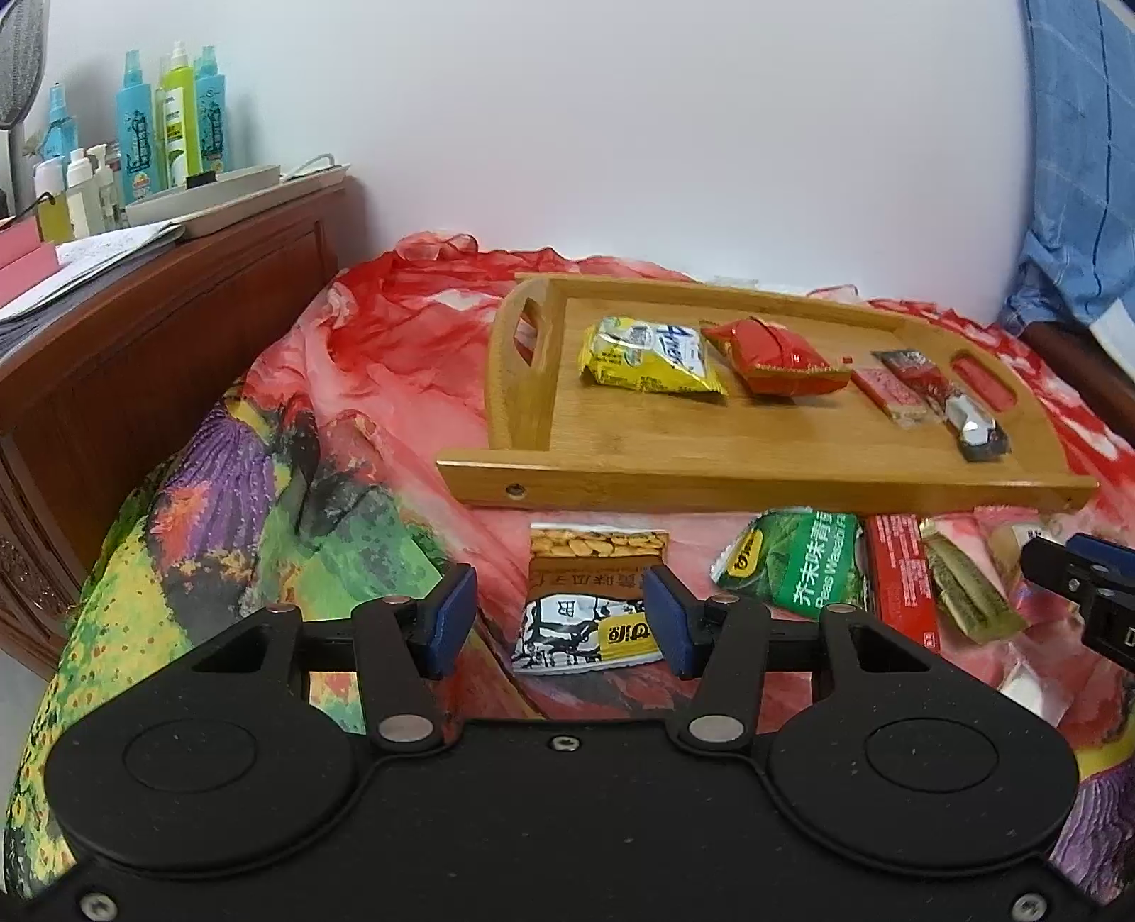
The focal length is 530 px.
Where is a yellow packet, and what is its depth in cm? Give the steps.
Pixel: (650, 353)
Opposite edges: (583, 346), (709, 366)
Span in pixels = √((709 − 583)² + (366 − 346)²) = 128 px
Actual span ≈ 7.2 cm
Distance from the camera = focal length × actual span ÷ span in pixels = 530 × 7.2 ÷ 128 = 29.8 cm
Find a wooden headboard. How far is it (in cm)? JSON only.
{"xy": [142, 342], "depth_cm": 26.3}
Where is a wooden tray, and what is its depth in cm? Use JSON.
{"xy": [709, 481], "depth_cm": 20.5}
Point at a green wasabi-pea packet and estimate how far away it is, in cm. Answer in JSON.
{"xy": [802, 561], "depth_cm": 17.9}
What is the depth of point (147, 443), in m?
0.28
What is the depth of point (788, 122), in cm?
51.6
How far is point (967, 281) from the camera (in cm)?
59.4
